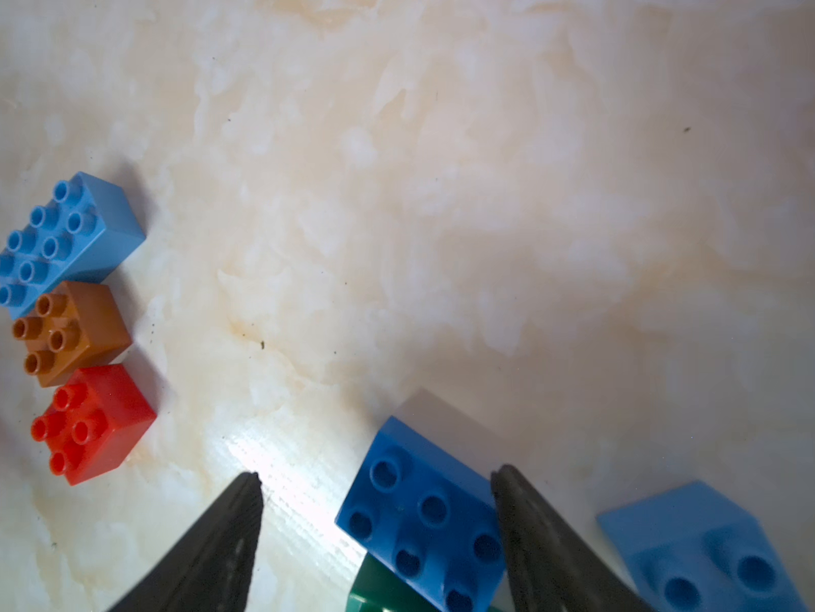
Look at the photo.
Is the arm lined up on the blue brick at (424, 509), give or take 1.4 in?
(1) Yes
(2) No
1

